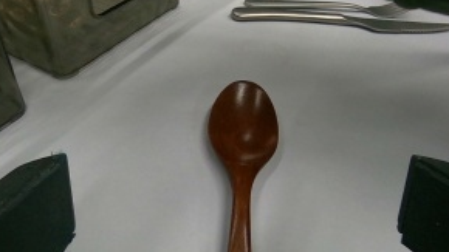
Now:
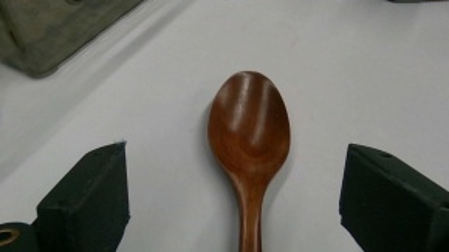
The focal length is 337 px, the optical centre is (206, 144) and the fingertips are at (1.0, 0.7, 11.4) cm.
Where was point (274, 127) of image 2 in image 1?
[264, 126]
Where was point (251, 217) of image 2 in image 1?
[242, 196]
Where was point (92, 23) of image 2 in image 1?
[110, 36]
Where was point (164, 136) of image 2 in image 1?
[170, 132]
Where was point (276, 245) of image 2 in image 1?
[265, 220]
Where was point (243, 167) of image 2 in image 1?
[237, 157]
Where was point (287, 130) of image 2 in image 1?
[275, 130]
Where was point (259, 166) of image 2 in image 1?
[250, 157]
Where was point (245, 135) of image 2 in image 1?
[239, 132]
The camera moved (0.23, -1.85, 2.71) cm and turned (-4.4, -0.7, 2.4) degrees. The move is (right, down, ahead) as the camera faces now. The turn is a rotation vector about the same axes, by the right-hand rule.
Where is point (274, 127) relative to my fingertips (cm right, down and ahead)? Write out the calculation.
Same point in image 1: (264, 126)
Lens distortion: small
Corrected for the turn = (264, 126) rotated by (4.4, 0.7, -2.4) degrees = (267, 97)
Parallax in y = 97 - 127 = -30 px
Pixels from centre = 97 - 144 = -47 px
Depth = (focal length * move down - pixels from centre * move ahead) / parallax = (337 * (-1.85) - (-47) * 2.71) / (-30) = (-623.45 - (-127.37)) / (-30) = -496.08 / (-30) = 16.5 cm
Right of the camera = (x - centre x) * depth / focal length = (274 - 206) * 16.5 / 337 = 3.3 cm
Down from the camera = (y - centre y) * depth / focal length = (127 - 144) * 16.5 / 337 = -0.8 cm
From the fingertips = (right, down, depth) - fingertips = (3.3, -0.8, 16.5) - (1.0, 0.7, 11.4) = (2.3, -1.5, 5.1) cm
Between the fingers? no
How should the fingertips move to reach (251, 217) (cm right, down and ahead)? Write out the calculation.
Same point in image 1: (242, 196)
Lens distortion: small
Corrected for the turn = (242, 196) rotated by (4.4, 0.7, -2.4) degrees = (247, 168)
Parallax in y = 168 - 217 = -49 px
Pixels from centre = 168 - 144 = 24 px
Depth = (focal length * move down - pixels from centre * move ahead) / parallax = (337 * (-1.85) - 24 * 2.71) / (-49) = (-623.45 - 65.04) / (-49) = -688.49 / (-49) = 14.1 cm
Right of the camera = (x - centre x) * depth / focal length = (251 - 206) * 14.1 / 337 = 1.9 cm
Down from the camera = (y - centre y) * depth / focal length = (217 - 144) * 14.1 / 337 = 3.1 cm
From the fingertips = (right, down, depth) - fingertips = (1.9, 3.1, 14.1) - (1.0, 0.7, 11.4) = (0.9, 2.4, 2.7) cm
Between the fingers? no
